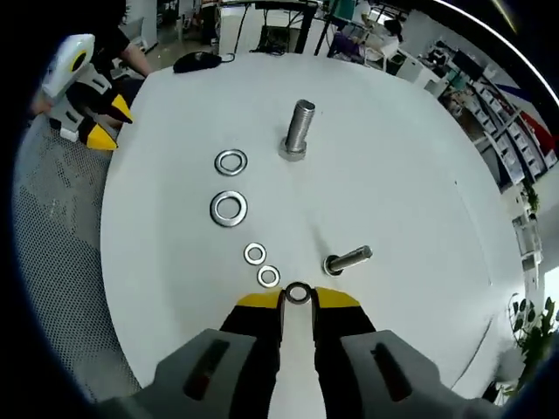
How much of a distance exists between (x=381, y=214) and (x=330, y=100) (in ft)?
0.713

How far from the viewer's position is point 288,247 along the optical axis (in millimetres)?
160

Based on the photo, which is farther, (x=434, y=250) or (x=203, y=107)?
(x=203, y=107)

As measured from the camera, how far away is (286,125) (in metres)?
0.227

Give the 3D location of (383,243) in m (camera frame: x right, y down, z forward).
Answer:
(0.100, 0.038, 0.179)

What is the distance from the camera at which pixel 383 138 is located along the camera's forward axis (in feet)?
0.865

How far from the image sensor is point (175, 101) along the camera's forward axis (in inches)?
8.68

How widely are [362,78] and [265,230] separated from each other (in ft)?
1.610

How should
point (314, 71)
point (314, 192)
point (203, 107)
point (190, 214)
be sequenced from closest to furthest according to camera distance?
point (190, 214)
point (314, 192)
point (203, 107)
point (314, 71)

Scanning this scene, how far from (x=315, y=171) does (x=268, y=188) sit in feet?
0.189

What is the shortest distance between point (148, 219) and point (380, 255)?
238 mm

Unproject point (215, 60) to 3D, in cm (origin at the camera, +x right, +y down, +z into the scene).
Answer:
(-16.3, -31.8, 27.7)

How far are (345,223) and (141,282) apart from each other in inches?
8.22

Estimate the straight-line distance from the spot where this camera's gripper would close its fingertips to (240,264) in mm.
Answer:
57

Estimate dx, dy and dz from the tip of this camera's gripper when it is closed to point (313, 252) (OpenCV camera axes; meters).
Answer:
(0.009, -0.015, 0.034)

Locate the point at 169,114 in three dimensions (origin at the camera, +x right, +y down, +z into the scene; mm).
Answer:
(-183, -140, 206)

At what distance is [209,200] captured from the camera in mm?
164

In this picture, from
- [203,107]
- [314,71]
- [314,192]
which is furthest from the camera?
[314,71]

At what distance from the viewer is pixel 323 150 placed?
0.218 meters

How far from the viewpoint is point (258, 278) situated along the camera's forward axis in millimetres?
143

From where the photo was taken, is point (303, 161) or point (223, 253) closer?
point (223, 253)

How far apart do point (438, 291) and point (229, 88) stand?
43.7cm

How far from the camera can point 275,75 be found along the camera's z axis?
0.294 meters

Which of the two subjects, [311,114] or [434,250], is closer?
[311,114]

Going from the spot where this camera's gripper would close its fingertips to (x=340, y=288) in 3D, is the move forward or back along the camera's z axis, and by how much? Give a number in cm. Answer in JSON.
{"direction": "forward", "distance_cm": 2.3}

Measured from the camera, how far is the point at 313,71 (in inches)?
13.23

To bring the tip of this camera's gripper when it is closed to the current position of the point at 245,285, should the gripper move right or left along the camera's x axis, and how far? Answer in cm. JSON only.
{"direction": "left", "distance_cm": 4.8}
